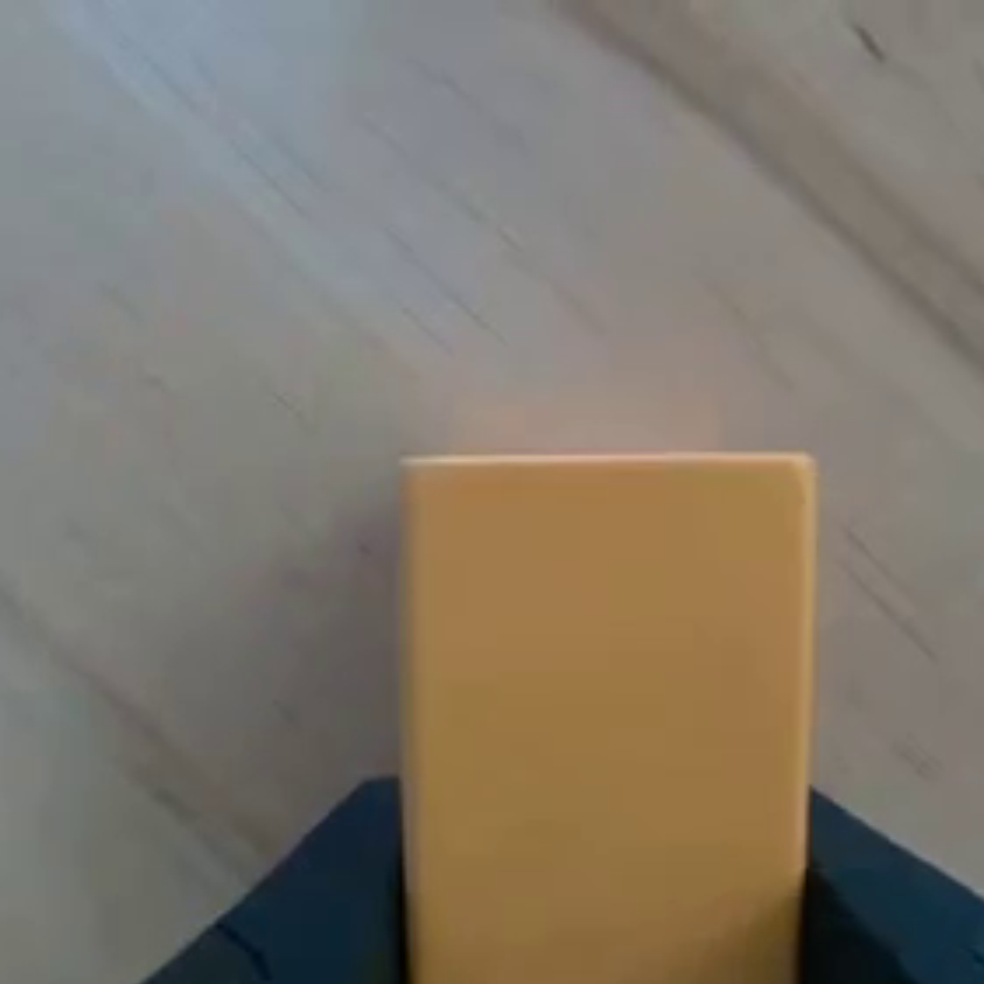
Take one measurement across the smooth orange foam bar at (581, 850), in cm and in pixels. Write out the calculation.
True size ≈ 2.9 cm
Edges: (409, 848), (802, 853)
Size in pixels = √((802 − 409)² + (853 − 848)²) = 393 px
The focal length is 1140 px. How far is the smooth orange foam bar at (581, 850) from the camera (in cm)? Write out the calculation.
Depth = focal length × true size ÷ size in pixels = 1140 × 2.9 ÷ 393 = 8.4 cm
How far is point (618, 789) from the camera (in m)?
0.080
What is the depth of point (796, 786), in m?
0.081
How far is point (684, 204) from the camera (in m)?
0.102
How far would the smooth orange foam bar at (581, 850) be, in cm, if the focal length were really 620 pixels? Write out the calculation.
Depth = focal length × true size ÷ size in pixels = 620 × 2.9 ÷ 393 = 4.6 cm
